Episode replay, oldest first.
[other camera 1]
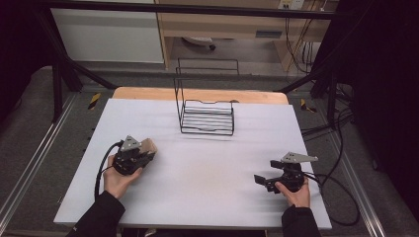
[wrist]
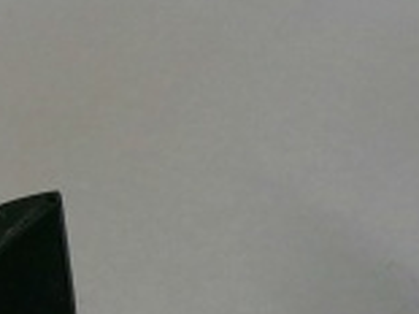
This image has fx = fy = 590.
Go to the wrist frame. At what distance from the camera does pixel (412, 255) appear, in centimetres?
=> 14.6 centimetres.
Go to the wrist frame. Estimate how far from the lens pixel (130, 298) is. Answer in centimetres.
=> 17.2 centimetres.
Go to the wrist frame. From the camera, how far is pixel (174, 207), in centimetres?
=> 18.7 centimetres.
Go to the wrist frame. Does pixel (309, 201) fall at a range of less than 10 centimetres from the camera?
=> No.
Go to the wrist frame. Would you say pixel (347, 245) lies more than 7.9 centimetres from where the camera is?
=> Yes.
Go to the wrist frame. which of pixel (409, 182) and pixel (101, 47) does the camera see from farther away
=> Pixel (101, 47).
